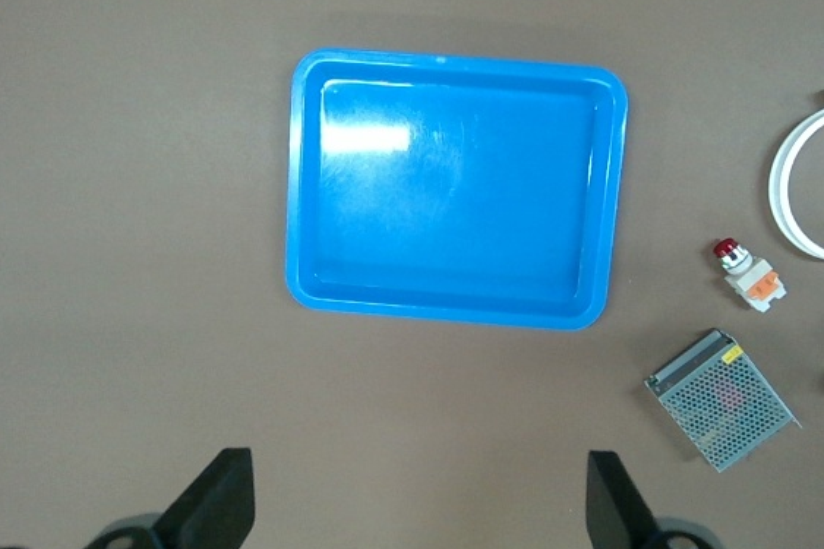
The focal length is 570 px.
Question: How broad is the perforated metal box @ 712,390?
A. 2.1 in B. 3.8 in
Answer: B

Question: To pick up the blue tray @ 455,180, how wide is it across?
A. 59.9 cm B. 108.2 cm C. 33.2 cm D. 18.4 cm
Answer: C

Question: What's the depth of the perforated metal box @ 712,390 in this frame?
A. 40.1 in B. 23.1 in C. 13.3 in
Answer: B

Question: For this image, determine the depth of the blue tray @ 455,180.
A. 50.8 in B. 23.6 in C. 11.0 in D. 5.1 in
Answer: B

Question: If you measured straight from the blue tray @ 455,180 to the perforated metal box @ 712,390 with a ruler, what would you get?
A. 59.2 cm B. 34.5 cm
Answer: B

